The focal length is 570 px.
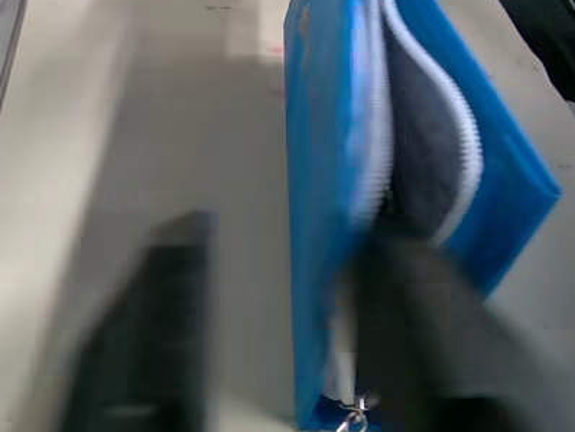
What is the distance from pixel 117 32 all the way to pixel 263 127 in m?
0.092

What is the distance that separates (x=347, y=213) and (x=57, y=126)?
0.147 m

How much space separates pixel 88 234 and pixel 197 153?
4.8 centimetres

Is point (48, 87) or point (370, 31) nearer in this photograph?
point (370, 31)

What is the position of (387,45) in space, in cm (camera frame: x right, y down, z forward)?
(1.8, -3.1, 10.2)

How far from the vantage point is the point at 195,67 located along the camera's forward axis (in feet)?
0.759

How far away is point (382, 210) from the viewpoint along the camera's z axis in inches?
3.68

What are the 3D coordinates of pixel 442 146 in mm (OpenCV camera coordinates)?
(24, -11, 90)

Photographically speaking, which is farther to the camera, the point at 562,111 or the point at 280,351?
the point at 562,111

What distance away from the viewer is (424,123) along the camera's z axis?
95 millimetres

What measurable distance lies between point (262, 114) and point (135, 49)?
69 mm

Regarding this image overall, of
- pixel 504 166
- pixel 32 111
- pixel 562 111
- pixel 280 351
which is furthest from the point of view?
pixel 562 111

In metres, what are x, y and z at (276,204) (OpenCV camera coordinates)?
(-0.004, -0.004, 0.181)

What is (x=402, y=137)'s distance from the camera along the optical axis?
0.329ft

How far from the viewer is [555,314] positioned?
16.9 centimetres

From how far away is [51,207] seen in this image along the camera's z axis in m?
0.169

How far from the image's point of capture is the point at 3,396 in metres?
0.129

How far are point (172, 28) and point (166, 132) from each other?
0.255 ft

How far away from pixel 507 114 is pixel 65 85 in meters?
0.177

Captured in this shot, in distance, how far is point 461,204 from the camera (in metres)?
0.087

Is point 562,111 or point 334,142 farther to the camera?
point 562,111

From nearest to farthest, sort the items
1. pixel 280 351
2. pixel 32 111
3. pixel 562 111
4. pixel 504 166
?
pixel 504 166
pixel 280 351
pixel 32 111
pixel 562 111

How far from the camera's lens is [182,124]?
0.203m
